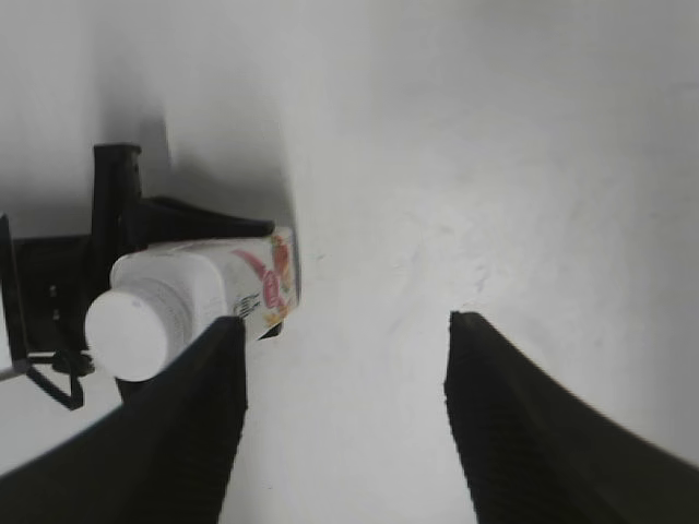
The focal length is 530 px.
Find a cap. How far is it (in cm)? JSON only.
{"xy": [137, 322], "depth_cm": 21.3}
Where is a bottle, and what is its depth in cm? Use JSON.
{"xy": [170, 289], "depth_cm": 22.6}
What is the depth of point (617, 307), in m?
0.290
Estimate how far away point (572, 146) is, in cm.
27.6
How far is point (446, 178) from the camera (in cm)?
29.5
